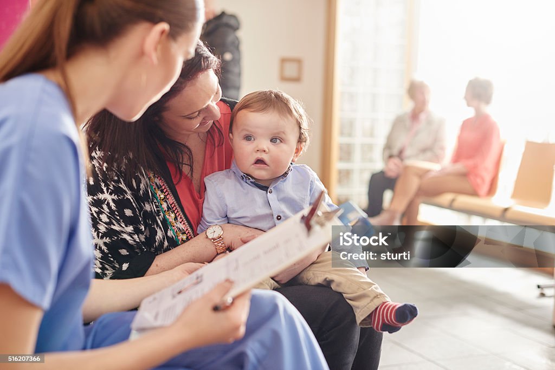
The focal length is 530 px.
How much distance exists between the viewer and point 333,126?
231 inches

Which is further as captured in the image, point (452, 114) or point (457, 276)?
point (452, 114)

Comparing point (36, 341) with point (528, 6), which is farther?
point (528, 6)

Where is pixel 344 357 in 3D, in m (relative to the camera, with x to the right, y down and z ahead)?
(0.17, 0.44, 1.37)

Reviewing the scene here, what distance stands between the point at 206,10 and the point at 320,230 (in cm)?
485

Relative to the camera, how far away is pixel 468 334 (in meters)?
2.69

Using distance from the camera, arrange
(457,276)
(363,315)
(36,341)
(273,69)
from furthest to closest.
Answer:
(273,69) > (457,276) > (363,315) > (36,341)

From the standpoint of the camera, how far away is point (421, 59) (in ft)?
19.7

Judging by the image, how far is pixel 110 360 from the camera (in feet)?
2.55

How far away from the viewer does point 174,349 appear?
811mm

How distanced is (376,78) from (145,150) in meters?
4.99

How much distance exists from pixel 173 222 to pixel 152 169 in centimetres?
15

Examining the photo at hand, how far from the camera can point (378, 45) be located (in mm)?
6012

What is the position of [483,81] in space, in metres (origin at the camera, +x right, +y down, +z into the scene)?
(1.65, -0.83, 4.29)

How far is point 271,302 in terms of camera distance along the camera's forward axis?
38.2 inches

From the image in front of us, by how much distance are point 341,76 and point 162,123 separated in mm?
4722

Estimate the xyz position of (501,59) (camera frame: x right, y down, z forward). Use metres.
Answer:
(2.04, -1.14, 4.87)

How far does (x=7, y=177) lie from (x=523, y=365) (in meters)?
2.31

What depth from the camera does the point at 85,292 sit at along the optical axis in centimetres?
84

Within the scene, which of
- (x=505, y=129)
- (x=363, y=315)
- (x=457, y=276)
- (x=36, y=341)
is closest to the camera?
(x=36, y=341)

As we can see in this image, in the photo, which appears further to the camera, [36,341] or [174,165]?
[174,165]

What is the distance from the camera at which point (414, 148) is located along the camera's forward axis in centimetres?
493

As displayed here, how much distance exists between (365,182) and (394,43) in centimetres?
161
